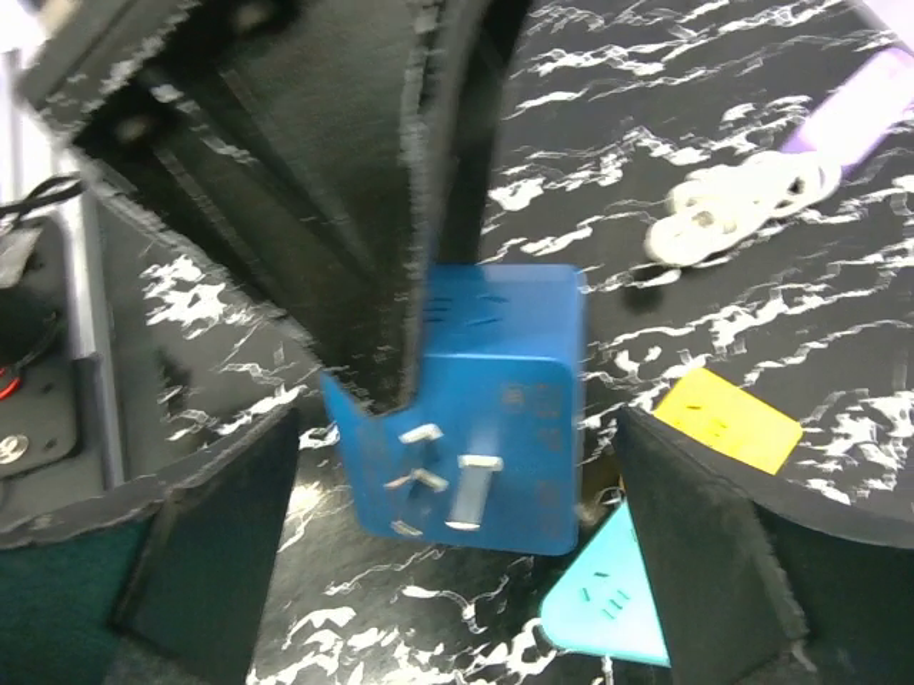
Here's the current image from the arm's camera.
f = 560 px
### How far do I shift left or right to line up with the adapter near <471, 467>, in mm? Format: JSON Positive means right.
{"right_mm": 4}

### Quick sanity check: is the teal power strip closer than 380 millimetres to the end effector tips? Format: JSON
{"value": true}

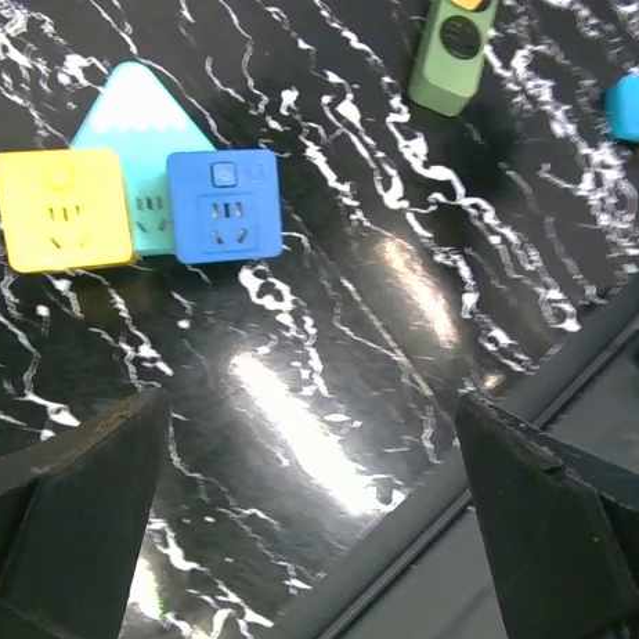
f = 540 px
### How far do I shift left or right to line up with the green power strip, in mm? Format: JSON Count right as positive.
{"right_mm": 97}

